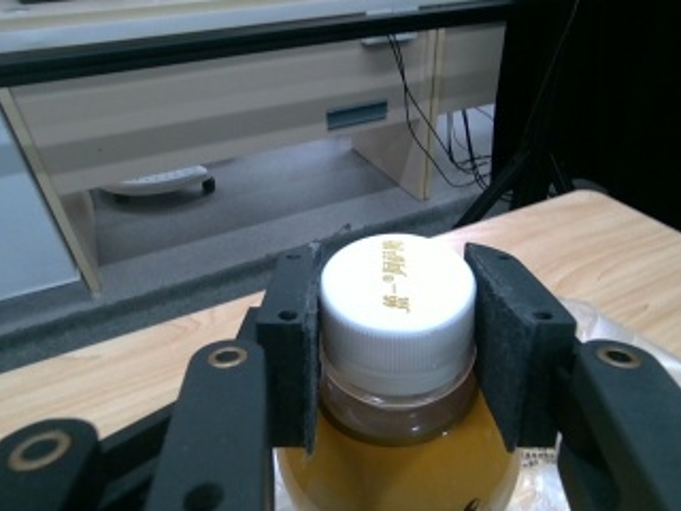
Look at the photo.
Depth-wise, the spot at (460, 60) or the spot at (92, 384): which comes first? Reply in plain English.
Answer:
Between the spot at (460, 60) and the spot at (92, 384), the one closer to the camera is the spot at (92, 384).
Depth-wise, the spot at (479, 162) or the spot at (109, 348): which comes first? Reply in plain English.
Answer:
Between the spot at (479, 162) and the spot at (109, 348), the one closer to the camera is the spot at (109, 348).
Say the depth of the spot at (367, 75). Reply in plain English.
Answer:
The distance from the camera to the spot at (367, 75) comes out to 1.41 m.
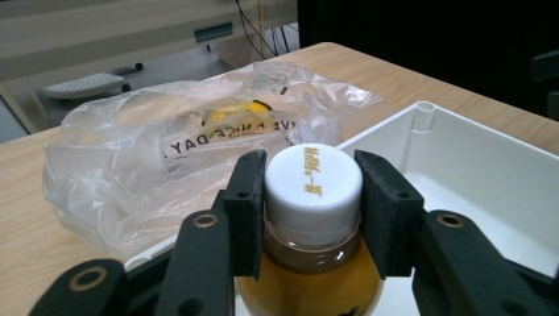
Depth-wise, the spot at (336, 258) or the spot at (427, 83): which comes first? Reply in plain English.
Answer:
Between the spot at (336, 258) and the spot at (427, 83), the one closer to the camera is the spot at (336, 258).
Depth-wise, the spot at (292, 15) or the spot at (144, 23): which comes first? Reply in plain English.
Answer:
Between the spot at (292, 15) and the spot at (144, 23), the one closer to the camera is the spot at (144, 23).
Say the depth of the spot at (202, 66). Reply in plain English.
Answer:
The distance from the camera to the spot at (202, 66) comes out to 2.01 m.
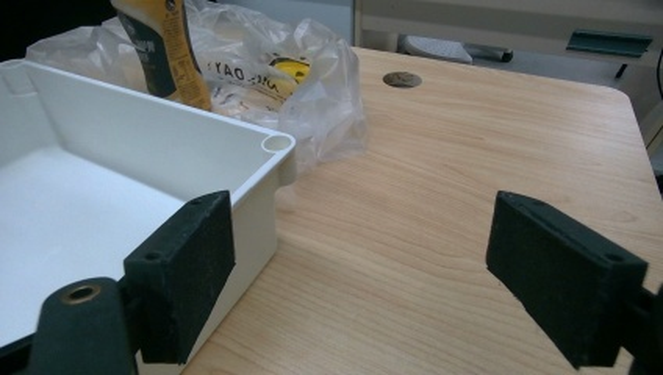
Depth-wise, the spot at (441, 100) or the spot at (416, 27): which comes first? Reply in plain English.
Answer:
Between the spot at (441, 100) and the spot at (416, 27), the one closer to the camera is the spot at (441, 100).
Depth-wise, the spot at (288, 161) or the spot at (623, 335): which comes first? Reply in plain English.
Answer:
Between the spot at (288, 161) and the spot at (623, 335), the one closer to the camera is the spot at (623, 335).
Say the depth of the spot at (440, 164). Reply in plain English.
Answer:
The distance from the camera to the spot at (440, 164) comes out to 0.30 m.
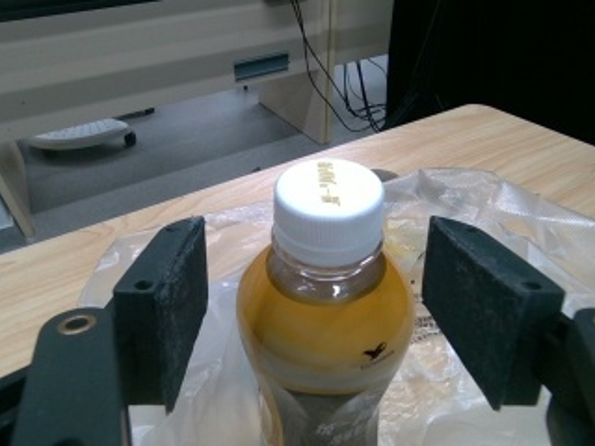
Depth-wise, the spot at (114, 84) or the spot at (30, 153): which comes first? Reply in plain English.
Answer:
Between the spot at (114, 84) and the spot at (30, 153), the one closer to the camera is the spot at (114, 84).
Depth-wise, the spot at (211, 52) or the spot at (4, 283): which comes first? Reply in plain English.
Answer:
Between the spot at (211, 52) and the spot at (4, 283), the one closer to the camera is the spot at (4, 283).
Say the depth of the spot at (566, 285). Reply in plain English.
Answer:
The distance from the camera to the spot at (566, 285) comes out to 0.24 m.
